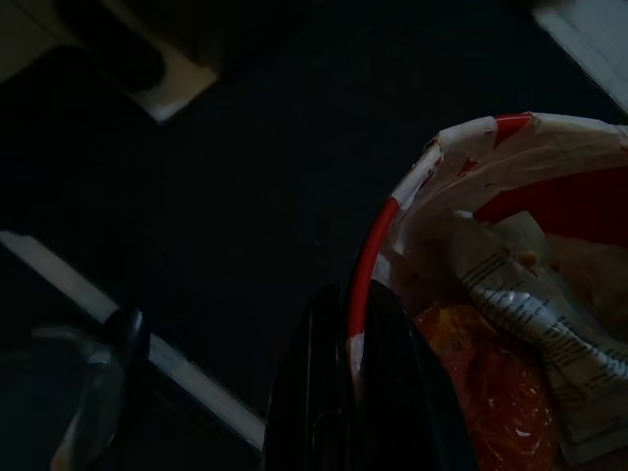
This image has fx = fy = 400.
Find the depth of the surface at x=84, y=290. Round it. 0.62 metres
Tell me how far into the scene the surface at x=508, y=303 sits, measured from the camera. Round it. 0.13 metres
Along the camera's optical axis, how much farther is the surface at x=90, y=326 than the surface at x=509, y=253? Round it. 0.47 metres
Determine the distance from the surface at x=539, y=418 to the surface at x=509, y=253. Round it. 0.05 metres
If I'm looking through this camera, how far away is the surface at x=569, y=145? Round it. 0.11 metres
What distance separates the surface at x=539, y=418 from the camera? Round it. 0.12 metres
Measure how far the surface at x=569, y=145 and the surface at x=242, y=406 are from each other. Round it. 0.65 metres
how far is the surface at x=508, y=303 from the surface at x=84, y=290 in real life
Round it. 0.65 metres
